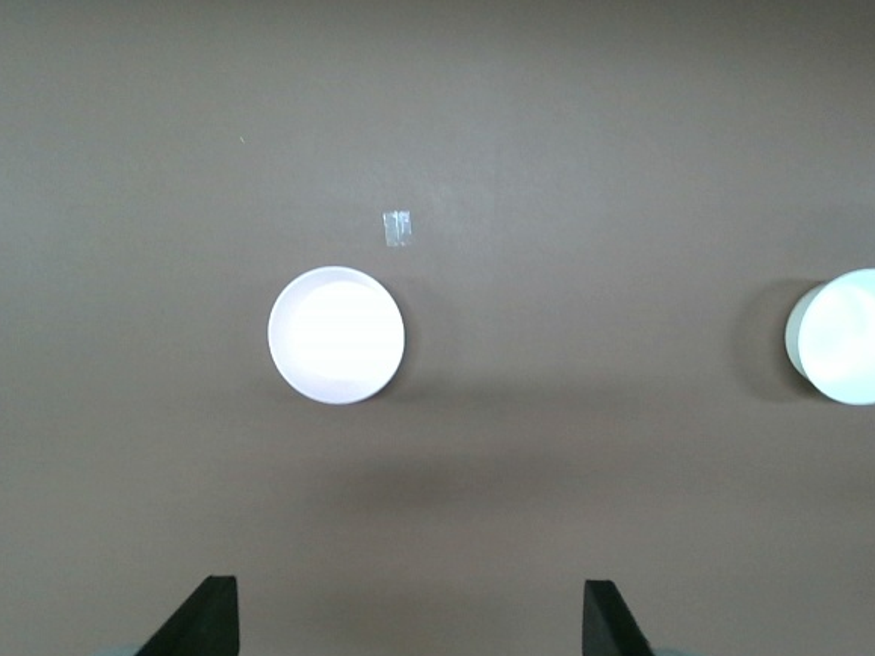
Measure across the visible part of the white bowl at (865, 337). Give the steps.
Real size ~ 11.8 cm
Edges: (856, 271), (856, 404)
Size in pixels = 404 - 271 = 133 px
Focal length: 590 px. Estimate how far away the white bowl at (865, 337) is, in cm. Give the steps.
Distance = focal length * real size / size in pixels = 590 * 11.8 / 133 = 52.3 cm
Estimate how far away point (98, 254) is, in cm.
54.1
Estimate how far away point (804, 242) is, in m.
0.536
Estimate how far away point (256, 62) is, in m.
0.514
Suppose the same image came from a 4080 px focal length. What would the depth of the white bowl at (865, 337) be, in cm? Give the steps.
Distance = focal length * real size / size in pixels = 4080 * 11.8 / 133 = 362.0 cm
